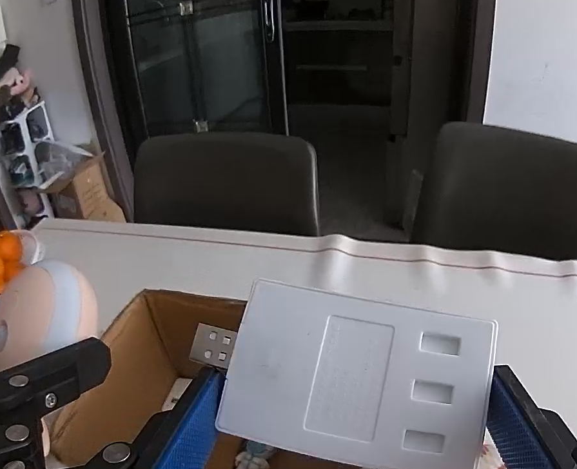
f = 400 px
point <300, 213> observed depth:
629 mm
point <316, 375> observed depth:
106 mm
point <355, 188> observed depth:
2137 mm
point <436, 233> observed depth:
704 mm
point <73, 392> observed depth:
116 mm
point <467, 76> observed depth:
1156 mm
